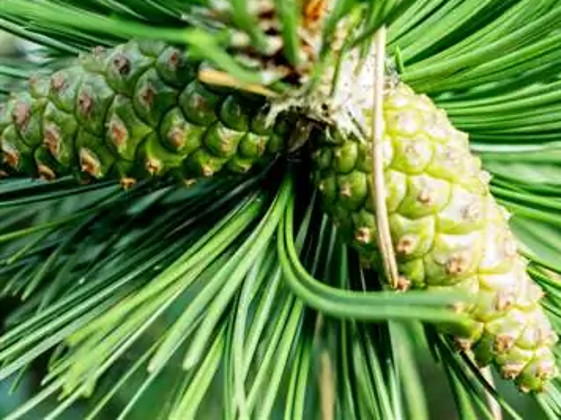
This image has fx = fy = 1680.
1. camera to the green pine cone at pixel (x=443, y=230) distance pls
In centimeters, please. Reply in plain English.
The distance between the lens and the green pine cone at pixel (x=443, y=230) is 31.1 centimeters.
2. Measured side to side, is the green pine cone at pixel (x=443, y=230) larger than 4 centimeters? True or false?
false
